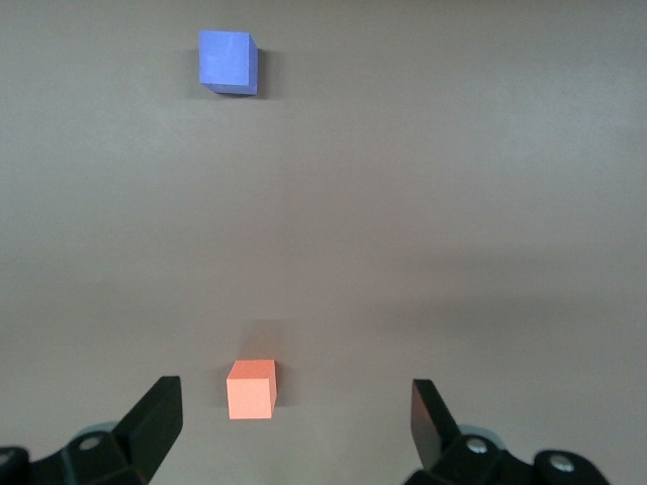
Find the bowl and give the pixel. not in the image
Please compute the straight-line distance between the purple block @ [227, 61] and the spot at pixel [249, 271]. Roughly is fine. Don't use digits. twenty-eight centimetres
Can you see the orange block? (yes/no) yes
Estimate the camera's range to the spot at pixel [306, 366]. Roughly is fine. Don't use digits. sixty-one centimetres
